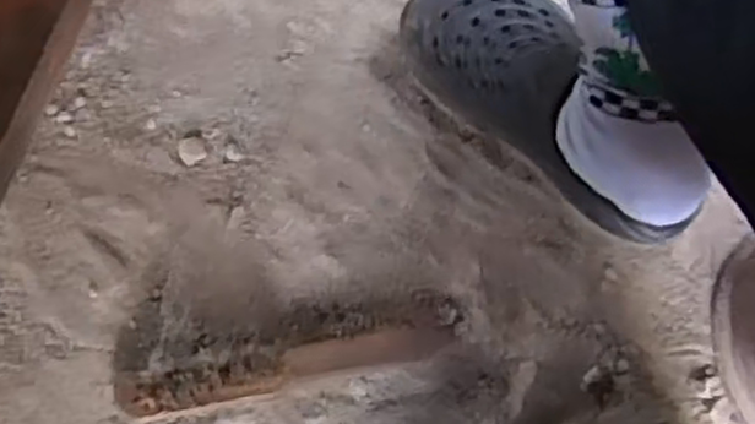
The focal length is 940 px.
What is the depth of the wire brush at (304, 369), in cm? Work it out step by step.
Edge pixels: (116, 401), (455, 336)
Physical size across the view: about 24.5 cm
Size in pixels = sqrt((455 - 116)^2 + (401 - 336)^2) = 345 px
Depth = focal length * physical size / size in pixels = 940 * 24.5 / 345 = 66.8 cm
